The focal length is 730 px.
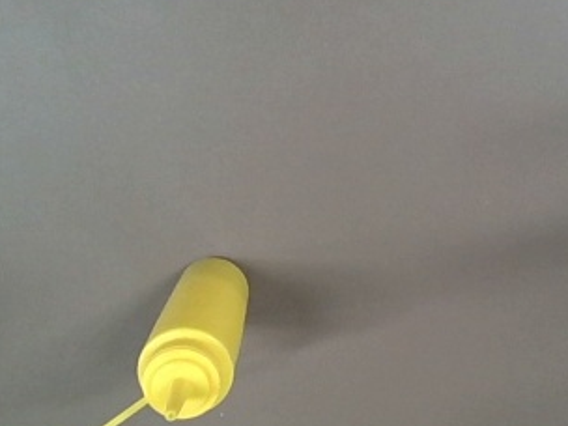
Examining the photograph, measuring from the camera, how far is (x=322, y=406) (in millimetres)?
521

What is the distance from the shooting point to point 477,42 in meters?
0.461

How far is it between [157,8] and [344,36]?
0.118m

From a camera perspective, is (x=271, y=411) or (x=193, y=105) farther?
(x=271, y=411)

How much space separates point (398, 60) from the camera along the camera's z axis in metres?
0.466

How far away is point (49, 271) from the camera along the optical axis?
0.508 m

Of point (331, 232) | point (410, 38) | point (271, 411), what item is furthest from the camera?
point (271, 411)

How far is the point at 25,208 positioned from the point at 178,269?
10.7 centimetres

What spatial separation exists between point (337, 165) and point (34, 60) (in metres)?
0.202

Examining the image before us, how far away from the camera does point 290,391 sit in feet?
1.707

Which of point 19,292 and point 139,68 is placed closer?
point 139,68

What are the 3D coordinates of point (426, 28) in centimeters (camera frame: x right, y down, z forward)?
(9.3, -11.9, 46.1)

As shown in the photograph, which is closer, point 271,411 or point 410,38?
point 410,38

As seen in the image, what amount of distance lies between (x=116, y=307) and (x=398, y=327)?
0.640 ft

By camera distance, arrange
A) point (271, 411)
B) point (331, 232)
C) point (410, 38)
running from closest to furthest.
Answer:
point (410, 38) < point (331, 232) < point (271, 411)

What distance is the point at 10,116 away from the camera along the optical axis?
486 millimetres

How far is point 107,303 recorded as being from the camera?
1.676ft

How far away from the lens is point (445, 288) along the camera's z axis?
1.632 feet

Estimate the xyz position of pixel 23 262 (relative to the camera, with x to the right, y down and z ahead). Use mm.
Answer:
(-172, 33, 507)

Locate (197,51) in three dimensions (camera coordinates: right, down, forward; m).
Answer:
(-0.054, -0.103, 0.471)

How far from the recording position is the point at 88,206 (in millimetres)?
496

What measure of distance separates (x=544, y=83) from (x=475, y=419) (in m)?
0.247

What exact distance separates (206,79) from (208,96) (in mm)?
11
